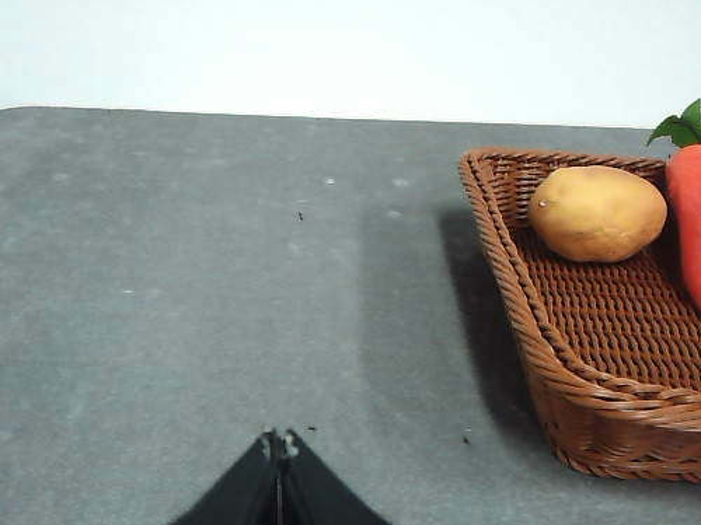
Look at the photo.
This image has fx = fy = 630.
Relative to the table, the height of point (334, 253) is 0.0 inches.
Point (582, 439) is 0.9 inches above the table.
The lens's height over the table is 8.3 inches.
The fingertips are 4.6 inches off the table.
